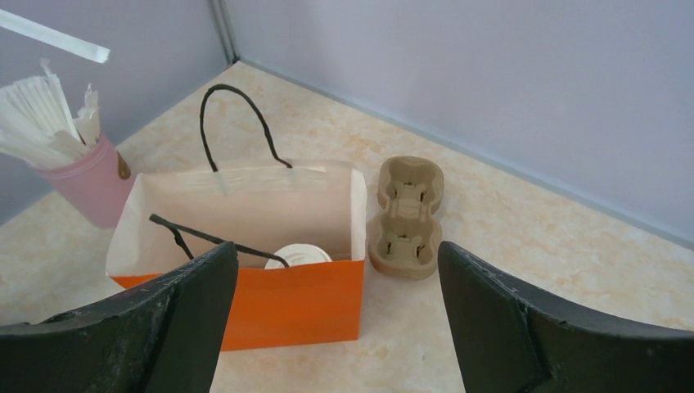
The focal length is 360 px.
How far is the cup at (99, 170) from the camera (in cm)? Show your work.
Physical size ≈ 10.7 cm
Opposite edges: (70, 202), (116, 152)
Size in the image = √((116 − 70)² + (202 − 152)²) = 68 px
Distance = focal length × physical size / size in the image = 360 × 10.7 / 68 = 56.6 cm
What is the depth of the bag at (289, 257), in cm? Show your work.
Physical size ≈ 24.6 cm
Opposite edges: (158, 173), (361, 303)
Size in the image = √((361 − 158)² + (303 − 173)²) = 241 px
Distance = focal length × physical size / size in the image = 360 × 24.6 / 241 = 36.7 cm
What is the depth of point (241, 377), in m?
0.480
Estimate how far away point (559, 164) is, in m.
0.658
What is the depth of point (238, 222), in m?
0.422
